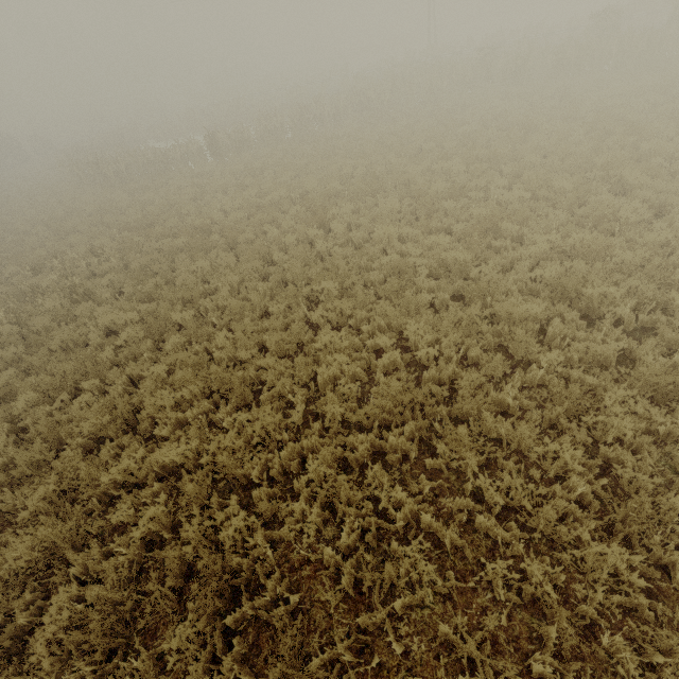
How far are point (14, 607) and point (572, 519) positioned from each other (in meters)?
7.11

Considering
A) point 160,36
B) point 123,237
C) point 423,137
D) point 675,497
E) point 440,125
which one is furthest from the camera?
point 160,36

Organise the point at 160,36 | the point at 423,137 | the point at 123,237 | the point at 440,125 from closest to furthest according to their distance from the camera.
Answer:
the point at 123,237 < the point at 423,137 < the point at 440,125 < the point at 160,36

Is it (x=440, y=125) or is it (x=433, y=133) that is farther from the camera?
(x=440, y=125)

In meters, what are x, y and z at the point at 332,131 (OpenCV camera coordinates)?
(-0.43, -12.96, 21.11)

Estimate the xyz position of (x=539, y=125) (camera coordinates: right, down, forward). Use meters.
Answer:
(8.54, -9.13, 14.50)

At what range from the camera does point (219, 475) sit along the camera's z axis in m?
5.52

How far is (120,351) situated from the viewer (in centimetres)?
848

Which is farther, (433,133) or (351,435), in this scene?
(433,133)

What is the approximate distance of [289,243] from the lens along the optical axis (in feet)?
36.1

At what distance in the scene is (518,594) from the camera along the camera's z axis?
148 inches

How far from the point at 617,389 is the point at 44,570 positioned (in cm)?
890

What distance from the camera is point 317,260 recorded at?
9852 millimetres

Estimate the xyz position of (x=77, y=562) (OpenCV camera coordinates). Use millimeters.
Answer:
(-3515, 3001, 4562)

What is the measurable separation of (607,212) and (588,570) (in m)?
8.22

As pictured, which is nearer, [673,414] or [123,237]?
[673,414]

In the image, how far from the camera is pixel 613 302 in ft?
20.5

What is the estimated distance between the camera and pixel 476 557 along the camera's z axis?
4074mm

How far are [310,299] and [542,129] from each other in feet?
41.4

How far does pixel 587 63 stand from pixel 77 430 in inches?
1272

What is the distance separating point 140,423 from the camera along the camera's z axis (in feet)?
20.6
